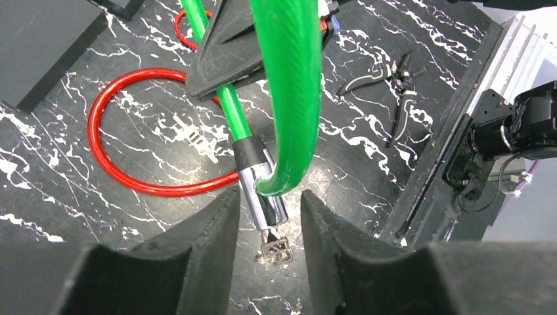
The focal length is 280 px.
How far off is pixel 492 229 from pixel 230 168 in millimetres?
437

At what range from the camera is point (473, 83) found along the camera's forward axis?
0.507 m

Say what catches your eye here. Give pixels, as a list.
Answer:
- silver key [276, 250]

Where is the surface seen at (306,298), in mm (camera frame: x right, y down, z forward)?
(44, 185, 380)

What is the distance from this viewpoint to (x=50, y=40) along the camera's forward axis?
34.4 centimetres

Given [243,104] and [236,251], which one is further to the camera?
[243,104]

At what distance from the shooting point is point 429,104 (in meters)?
0.476

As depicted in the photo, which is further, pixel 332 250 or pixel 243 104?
pixel 243 104

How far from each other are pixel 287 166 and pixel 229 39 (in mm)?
114

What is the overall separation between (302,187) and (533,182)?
1.396ft

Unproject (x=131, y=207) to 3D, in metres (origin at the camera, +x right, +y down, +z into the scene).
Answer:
(-0.178, 0.059, 0.353)

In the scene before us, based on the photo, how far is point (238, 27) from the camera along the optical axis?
16.8 cm

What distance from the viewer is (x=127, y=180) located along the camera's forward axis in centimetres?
34.9

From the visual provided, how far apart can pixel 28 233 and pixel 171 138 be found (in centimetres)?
19.5

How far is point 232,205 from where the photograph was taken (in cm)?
12.0

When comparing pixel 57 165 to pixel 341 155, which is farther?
pixel 341 155

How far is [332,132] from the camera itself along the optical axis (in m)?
0.429

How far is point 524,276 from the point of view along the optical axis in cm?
3.2
